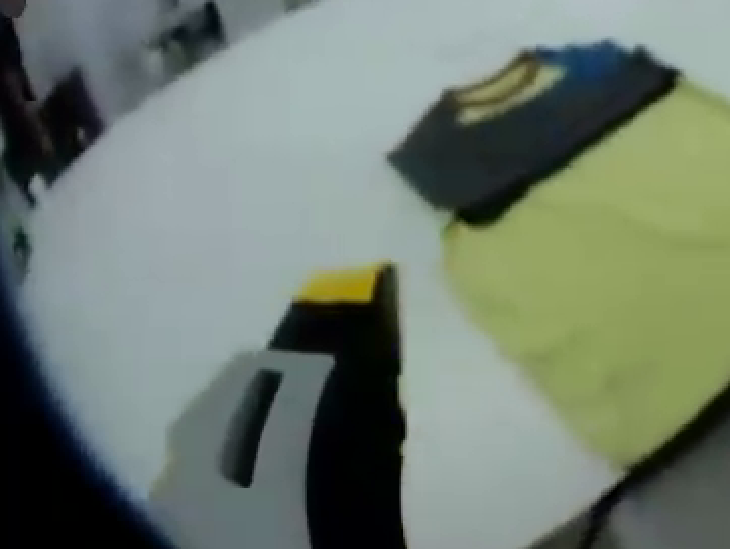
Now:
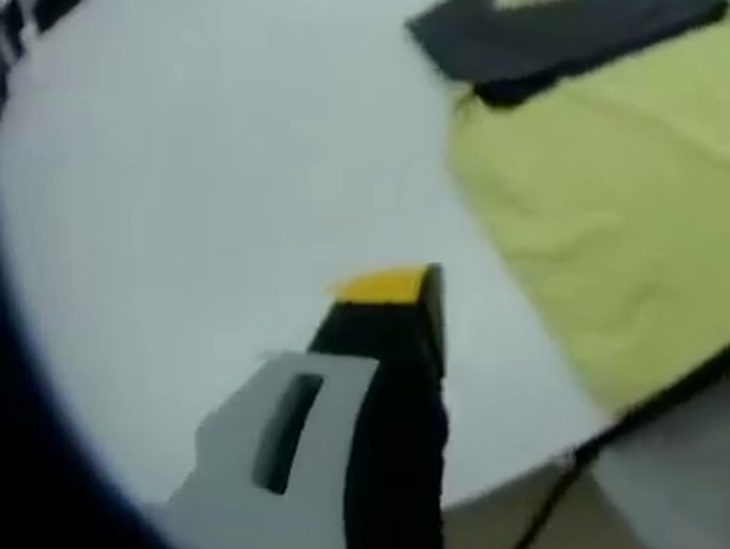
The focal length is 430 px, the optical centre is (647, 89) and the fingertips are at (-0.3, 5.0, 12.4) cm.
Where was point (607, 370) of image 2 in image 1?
[608, 437]
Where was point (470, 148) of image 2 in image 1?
[462, 268]
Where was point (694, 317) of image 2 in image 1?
[674, 386]
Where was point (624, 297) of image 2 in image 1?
[611, 379]
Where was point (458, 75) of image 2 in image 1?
[441, 201]
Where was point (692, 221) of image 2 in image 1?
[661, 301]
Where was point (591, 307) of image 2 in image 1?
[586, 389]
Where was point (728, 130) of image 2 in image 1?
[687, 206]
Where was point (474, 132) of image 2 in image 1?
[463, 252]
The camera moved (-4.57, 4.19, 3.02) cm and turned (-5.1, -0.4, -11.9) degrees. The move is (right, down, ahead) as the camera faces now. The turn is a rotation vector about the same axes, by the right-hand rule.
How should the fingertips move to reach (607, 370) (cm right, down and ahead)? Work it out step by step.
Match in image 1: (608, 437)
Lens distortion: too large to triangulate
Depth ≈ 18.8 cm
Right of the camera ≈ -2.1 cm
Down from the camera ≈ 14.5 cm
Offset = (right, down, depth) − fingertips = (-2.1, 14.5, 18.8) − (-0.3, 5.0, 12.4) = (-1.8, 9.5, 6.4) cm
Between the fingers? no
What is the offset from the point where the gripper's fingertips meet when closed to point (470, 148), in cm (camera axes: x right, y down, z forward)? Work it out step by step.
Match in image 1: (462, 268)
Lens distortion: too large to triangulate
Depth ≈ 27.9 cm
Right of the camera ≈ -12.3 cm
Down from the camera ≈ 4.1 cm
Offset = (right, down, depth) − fingertips = (-12.3, 4.1, 27.9) − (-0.3, 5.0, 12.4) = (-12.0, -0.9, 15.5) cm
Between the fingers? no
